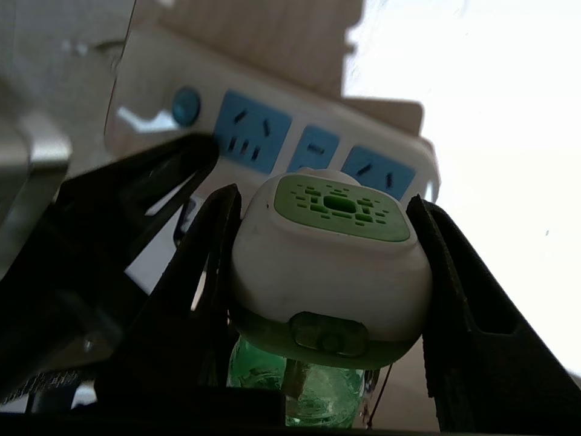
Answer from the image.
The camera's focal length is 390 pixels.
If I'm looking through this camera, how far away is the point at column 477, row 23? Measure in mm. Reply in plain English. Around 184 millimeters.
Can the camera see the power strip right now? yes
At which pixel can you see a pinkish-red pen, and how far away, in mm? I can't find the pinkish-red pen in this picture.
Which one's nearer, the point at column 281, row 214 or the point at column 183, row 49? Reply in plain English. The point at column 281, row 214 is closer.
